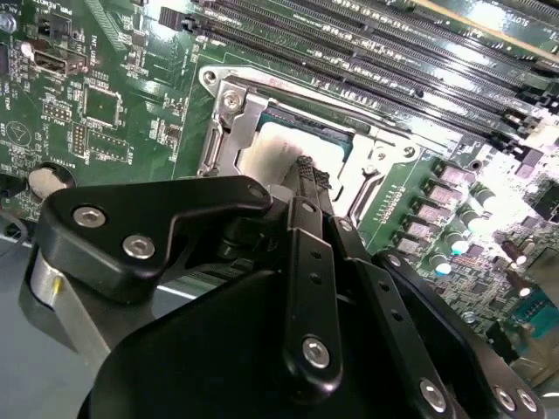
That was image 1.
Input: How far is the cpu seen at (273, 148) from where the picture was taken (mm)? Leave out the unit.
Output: 154
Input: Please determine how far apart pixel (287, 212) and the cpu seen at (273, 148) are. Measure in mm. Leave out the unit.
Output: 47
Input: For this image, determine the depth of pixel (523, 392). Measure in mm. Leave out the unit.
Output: 81
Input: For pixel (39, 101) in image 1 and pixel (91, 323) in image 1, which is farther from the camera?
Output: pixel (39, 101) in image 1
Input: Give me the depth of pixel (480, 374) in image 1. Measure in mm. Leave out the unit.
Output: 81
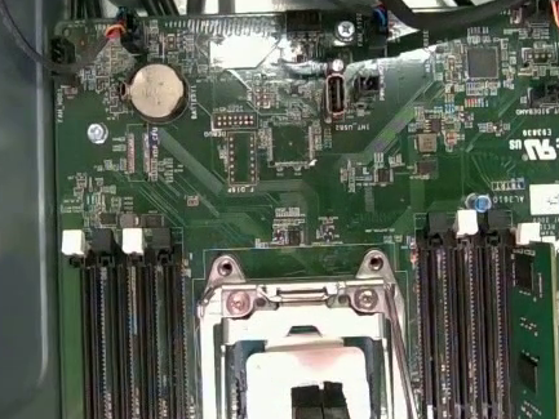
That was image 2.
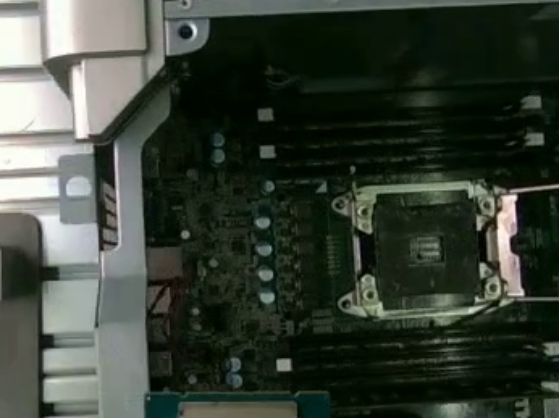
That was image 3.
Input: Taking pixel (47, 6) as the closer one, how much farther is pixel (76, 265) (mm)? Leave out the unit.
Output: 156
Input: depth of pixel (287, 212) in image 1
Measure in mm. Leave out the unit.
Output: 116
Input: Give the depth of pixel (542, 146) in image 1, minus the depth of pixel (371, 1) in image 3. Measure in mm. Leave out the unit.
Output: -88
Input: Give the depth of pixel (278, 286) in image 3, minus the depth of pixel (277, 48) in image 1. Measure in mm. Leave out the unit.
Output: 220
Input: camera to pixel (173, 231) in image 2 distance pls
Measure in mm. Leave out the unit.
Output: 192
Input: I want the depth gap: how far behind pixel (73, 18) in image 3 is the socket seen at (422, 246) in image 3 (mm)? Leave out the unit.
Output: 163
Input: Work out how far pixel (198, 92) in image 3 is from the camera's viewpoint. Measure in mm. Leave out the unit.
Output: 343
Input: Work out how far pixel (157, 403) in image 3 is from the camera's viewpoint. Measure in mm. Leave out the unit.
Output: 150
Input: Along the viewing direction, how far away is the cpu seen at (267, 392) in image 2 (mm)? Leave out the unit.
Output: 183
